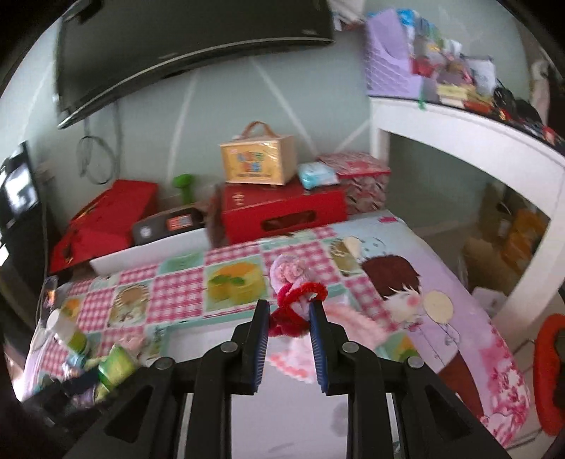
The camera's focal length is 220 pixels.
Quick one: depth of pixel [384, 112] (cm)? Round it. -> Roughly 56 centimeters.
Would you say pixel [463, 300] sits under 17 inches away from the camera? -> Yep.
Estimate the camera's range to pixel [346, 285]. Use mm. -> Roughly 364 millimeters.
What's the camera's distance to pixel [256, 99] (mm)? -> Roughly 596 millimeters.
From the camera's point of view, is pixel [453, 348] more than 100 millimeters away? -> Yep.
